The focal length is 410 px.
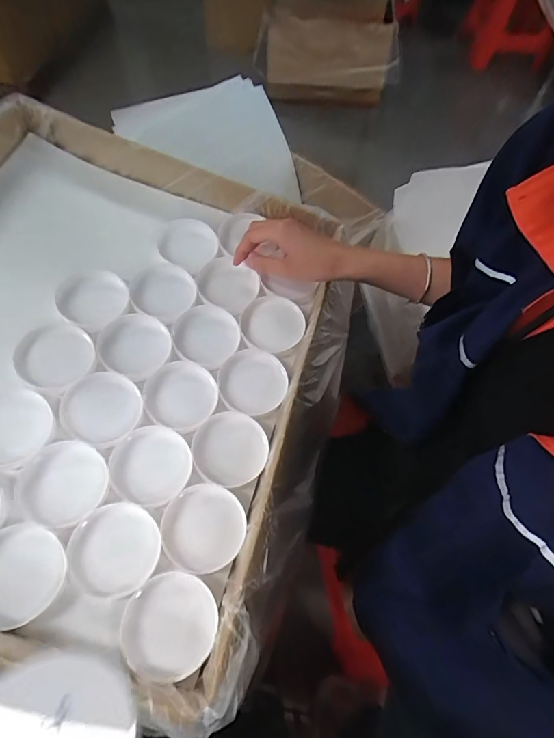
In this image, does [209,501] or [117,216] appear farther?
[117,216]

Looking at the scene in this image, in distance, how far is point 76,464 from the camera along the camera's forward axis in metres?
0.399

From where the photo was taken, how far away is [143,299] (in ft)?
1.589

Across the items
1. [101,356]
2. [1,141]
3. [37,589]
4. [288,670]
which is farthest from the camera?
[288,670]

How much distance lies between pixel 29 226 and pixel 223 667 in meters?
0.521

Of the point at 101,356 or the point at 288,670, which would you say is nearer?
the point at 101,356

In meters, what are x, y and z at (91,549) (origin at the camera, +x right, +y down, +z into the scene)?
(-0.164, 0.160, 0.366)

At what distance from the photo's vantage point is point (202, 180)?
21.37 inches

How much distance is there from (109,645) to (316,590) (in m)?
0.705

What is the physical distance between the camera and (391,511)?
502 mm

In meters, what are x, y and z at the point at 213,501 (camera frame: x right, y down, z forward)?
(-0.062, 0.129, 0.404)

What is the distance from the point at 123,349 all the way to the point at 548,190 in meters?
0.404

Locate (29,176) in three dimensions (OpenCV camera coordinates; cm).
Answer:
(-29.6, -23.1, 49.5)

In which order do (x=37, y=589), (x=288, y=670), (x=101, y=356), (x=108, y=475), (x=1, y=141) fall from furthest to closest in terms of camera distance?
(x=288, y=670) → (x=1, y=141) → (x=101, y=356) → (x=108, y=475) → (x=37, y=589)

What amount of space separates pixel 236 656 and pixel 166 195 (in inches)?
21.29

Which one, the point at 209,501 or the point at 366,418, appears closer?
the point at 209,501

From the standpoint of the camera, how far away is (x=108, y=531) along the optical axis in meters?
0.375

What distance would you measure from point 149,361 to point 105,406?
0.066 m

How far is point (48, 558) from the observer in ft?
1.164

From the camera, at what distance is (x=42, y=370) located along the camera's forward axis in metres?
0.426

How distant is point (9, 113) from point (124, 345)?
13.32 inches

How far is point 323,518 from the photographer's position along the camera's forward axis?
55.3cm

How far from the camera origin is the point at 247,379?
1.536 ft
